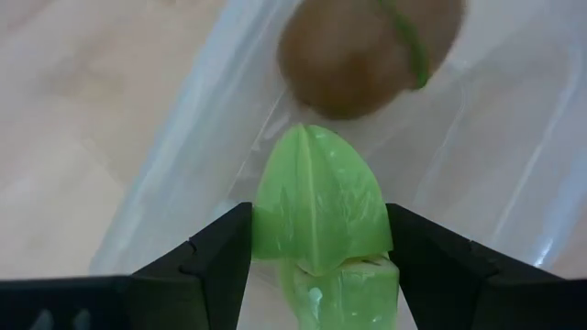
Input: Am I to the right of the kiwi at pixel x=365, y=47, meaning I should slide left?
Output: no
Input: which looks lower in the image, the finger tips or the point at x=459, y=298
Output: the point at x=459, y=298
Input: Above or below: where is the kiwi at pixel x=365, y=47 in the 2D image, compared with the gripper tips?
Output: above
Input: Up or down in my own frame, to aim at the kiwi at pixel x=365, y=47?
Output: up
